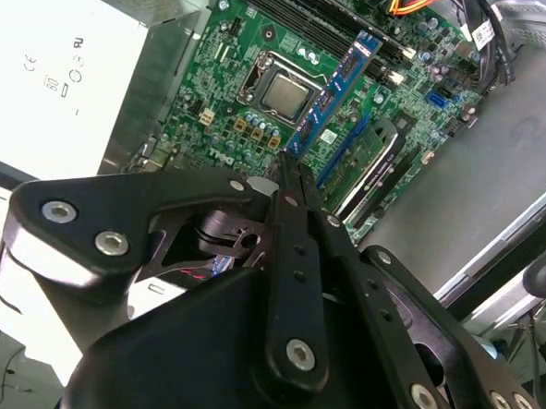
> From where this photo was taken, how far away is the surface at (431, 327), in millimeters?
104 millimeters.
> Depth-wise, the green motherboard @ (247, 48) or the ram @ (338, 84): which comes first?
The ram.
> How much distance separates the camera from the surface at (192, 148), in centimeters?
35.8 centimeters.
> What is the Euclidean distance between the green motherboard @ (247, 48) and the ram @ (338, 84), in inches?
6.5 inches.
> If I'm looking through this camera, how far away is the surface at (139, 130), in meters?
0.290 meters.
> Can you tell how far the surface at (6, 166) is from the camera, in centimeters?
21.4 centimeters.
